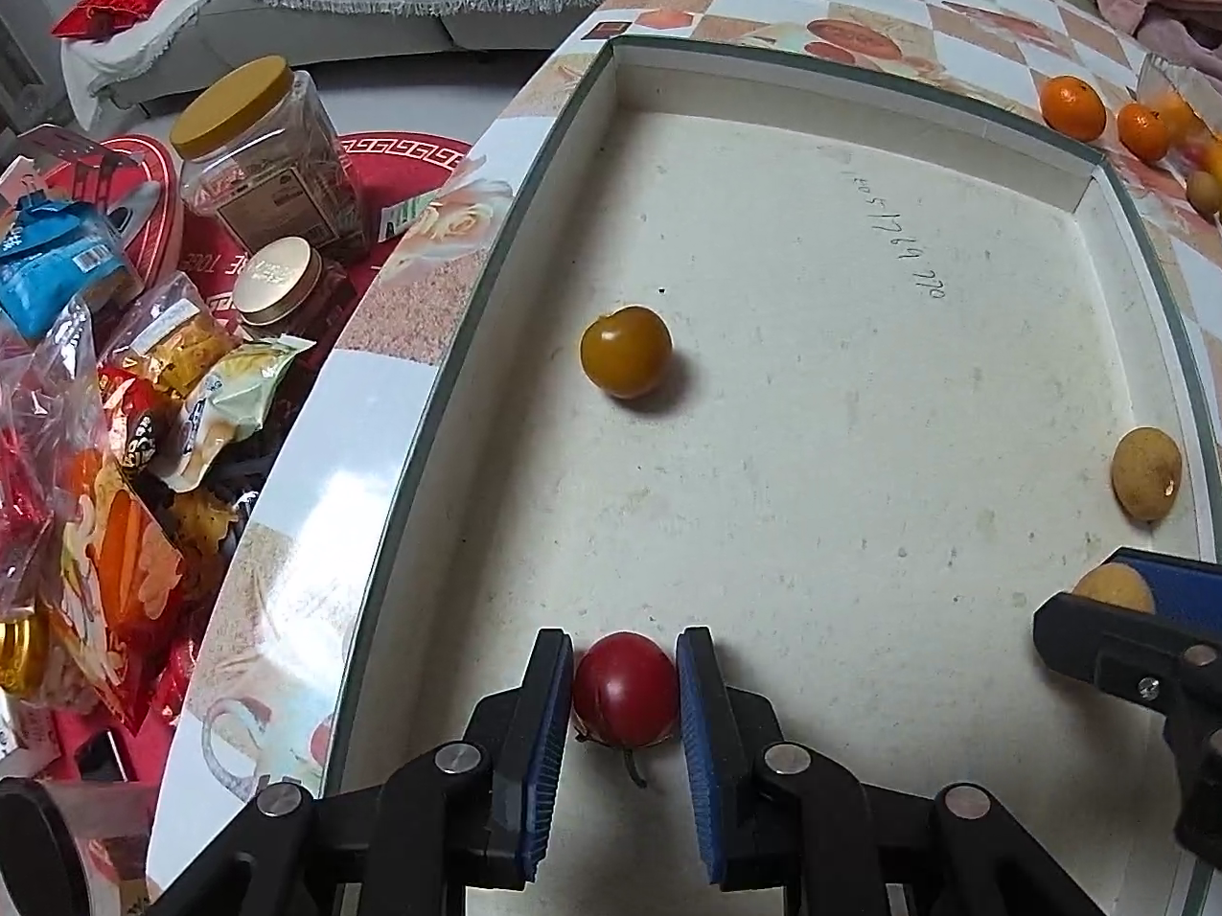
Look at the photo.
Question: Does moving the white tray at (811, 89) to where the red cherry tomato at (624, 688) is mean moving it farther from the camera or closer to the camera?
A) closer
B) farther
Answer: A

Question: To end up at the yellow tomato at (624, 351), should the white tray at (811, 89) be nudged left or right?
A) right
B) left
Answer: B

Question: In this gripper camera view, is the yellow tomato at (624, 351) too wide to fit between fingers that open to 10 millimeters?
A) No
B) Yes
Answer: B

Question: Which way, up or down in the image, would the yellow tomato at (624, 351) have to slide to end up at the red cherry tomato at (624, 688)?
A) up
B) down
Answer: B

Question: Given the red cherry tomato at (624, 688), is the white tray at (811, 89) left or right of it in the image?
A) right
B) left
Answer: A

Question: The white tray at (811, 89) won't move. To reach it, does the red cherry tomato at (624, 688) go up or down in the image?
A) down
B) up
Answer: B

